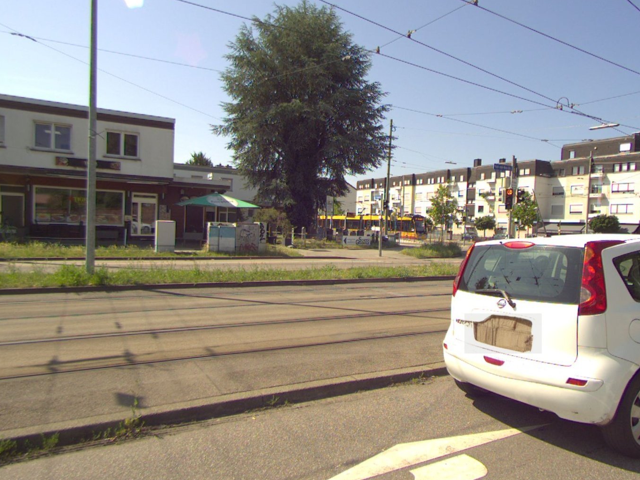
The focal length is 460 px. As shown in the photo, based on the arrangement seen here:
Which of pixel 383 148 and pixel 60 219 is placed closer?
pixel 60 219

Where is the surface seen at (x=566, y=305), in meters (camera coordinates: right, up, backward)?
(1.73, -0.44, -3.20)

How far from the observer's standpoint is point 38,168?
24.0 meters

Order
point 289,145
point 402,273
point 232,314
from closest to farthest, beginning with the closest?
point 232,314 < point 402,273 < point 289,145

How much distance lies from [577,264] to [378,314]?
4.98 m

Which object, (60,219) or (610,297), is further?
(60,219)

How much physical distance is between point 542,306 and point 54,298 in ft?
27.1

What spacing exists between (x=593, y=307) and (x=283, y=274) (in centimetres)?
946

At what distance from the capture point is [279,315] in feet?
25.1

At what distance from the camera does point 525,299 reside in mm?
3440

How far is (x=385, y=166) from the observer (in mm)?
45137

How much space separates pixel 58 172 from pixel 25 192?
282 cm

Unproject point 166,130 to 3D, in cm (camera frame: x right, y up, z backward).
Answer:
(-874, 600, -2682)

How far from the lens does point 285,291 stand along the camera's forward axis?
33.6ft

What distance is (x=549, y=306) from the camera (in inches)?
129

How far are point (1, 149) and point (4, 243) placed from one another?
7489 mm

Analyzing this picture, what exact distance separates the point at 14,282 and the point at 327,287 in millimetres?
6358

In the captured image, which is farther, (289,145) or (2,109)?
(289,145)

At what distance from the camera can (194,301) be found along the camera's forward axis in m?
8.66

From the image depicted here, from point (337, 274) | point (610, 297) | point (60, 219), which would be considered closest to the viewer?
point (610, 297)

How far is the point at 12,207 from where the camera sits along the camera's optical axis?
85.2 ft

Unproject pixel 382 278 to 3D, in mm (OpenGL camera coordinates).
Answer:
(1778, -1042, -13083)

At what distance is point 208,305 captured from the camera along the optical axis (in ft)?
27.2
